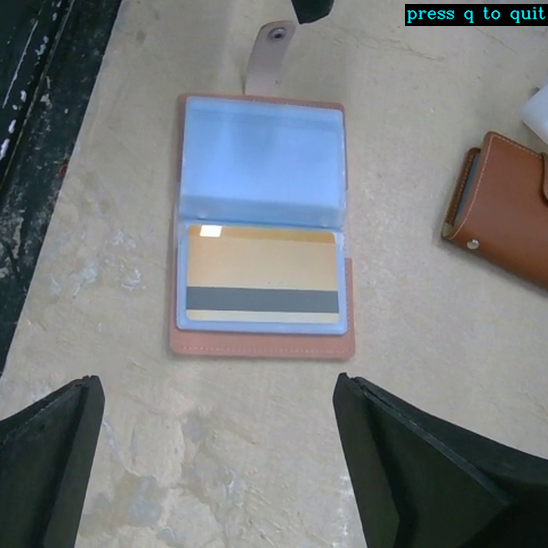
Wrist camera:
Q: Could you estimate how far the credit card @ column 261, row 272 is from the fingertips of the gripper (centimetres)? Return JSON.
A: {"estimate_cm": 14.0}
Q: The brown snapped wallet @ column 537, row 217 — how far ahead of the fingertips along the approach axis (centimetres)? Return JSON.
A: {"estimate_cm": 16.0}
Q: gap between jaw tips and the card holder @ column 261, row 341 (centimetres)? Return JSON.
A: {"estimate_cm": 12.8}
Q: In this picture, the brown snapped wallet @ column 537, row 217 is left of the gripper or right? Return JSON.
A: {"estimate": "right"}
